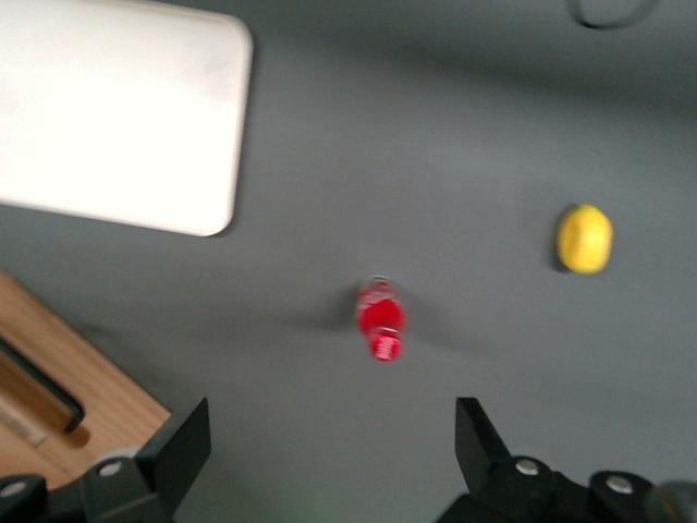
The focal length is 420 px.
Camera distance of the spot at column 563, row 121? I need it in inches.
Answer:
20.8 inches
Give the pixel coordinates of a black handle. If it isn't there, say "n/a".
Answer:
column 49, row 385
